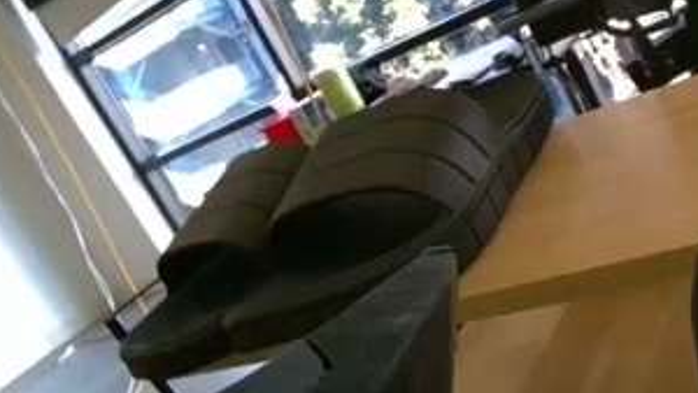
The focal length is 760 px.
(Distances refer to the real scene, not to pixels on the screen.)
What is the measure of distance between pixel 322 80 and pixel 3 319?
218.1cm

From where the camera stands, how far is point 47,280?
160.24 inches

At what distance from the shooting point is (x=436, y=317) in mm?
87

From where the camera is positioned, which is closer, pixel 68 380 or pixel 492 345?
pixel 492 345

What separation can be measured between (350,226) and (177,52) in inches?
150.73

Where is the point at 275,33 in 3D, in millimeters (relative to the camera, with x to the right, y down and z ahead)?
(-331, -778, 3696)

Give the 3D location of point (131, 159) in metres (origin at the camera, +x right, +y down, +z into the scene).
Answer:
(-1.155, -0.214, 4.467)

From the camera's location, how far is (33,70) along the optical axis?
13.689ft

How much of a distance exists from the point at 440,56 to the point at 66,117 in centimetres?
204.2

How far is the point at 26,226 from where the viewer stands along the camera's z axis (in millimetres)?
4044

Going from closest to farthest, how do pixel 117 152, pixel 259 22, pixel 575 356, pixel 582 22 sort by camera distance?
1. pixel 575 356
2. pixel 582 22
3. pixel 259 22
4. pixel 117 152

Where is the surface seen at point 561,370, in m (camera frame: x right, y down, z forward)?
(0.137, 0.113, 0.476)

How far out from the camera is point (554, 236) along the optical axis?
290 mm

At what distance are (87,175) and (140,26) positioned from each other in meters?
0.84

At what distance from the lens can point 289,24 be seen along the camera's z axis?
11.996ft

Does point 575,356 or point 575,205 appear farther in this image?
point 575,356

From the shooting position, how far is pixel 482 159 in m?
0.35

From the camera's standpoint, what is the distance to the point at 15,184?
4.04m

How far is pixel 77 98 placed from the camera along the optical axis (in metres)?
4.29

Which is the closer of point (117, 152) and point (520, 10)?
point (520, 10)

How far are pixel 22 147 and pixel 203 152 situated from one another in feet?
2.73

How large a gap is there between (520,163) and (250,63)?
356.7cm

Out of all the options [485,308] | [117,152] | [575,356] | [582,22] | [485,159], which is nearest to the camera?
[485,308]
